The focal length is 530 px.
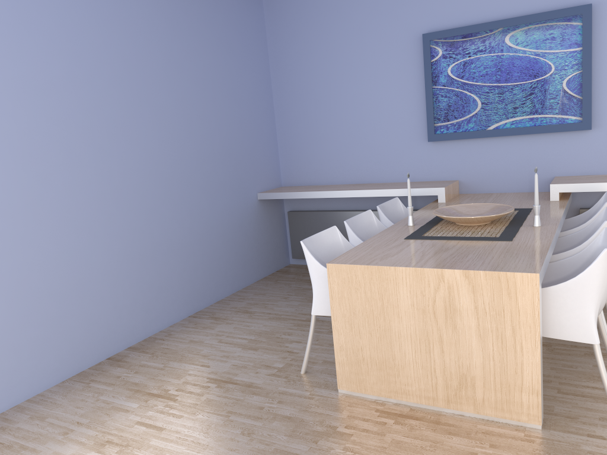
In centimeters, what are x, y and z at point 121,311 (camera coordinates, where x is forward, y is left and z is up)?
(369, 128, -59)

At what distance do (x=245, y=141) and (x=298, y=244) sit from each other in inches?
48.1

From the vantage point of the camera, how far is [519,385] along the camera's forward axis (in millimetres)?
2332

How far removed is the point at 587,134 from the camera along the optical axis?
4040mm

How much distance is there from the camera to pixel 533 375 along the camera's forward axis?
2.29 metres

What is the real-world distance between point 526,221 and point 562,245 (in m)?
0.27

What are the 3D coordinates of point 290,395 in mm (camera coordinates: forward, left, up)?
(2845, 72, -910)

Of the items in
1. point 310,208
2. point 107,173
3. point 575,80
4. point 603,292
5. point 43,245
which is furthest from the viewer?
point 310,208

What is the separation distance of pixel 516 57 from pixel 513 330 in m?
2.65

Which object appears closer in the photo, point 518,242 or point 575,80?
point 518,242

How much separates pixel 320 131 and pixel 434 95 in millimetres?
1180

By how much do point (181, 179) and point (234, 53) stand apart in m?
1.38

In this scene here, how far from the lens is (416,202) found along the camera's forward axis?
4.83 metres

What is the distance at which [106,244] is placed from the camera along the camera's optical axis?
3584mm

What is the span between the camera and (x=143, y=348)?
3.70 metres

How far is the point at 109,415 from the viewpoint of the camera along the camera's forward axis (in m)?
2.82

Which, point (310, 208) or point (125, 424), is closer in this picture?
point (125, 424)

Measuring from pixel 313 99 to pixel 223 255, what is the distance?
5.78 feet

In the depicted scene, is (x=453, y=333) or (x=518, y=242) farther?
(x=518, y=242)

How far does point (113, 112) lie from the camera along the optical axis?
362 centimetres

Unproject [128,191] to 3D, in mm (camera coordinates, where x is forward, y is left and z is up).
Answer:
(3738, 1246, 259)

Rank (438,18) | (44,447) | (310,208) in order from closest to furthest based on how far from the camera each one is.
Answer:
(44,447)
(438,18)
(310,208)

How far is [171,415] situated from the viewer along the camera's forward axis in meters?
2.76
